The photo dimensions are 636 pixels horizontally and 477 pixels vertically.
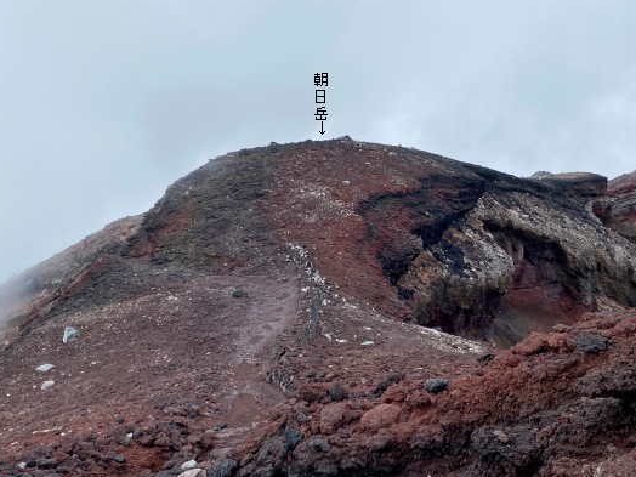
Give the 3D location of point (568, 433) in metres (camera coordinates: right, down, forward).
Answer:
(1.84, 1.44, 4.78)

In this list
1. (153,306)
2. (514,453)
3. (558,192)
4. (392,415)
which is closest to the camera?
(514,453)

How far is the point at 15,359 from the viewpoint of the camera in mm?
13087

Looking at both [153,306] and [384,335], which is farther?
[153,306]

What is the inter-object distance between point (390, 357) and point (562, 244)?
15410 mm

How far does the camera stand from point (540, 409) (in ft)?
17.7

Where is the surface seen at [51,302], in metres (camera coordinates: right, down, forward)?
(-7.20, 1.74, 18.18)

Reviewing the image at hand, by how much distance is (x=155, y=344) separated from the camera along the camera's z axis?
1267 centimetres

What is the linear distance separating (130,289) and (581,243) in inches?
632

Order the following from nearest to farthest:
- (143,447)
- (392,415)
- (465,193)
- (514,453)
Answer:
(514,453), (392,415), (143,447), (465,193)

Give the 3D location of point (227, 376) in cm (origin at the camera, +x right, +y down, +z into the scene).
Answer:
(-148, 226, 1086)

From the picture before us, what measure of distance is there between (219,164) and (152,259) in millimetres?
5976

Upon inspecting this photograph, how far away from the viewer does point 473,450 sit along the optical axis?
18.2 feet

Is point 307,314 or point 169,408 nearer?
point 169,408

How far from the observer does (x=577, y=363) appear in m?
5.70

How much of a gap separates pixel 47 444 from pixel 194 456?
202cm

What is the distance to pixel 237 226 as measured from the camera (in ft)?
62.4

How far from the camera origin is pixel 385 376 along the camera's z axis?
8.12m

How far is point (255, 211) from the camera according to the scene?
19.8 m

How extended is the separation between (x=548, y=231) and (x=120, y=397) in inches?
691

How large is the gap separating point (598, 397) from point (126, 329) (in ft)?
34.5

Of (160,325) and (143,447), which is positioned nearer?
(143,447)

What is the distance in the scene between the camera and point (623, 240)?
25.5 metres
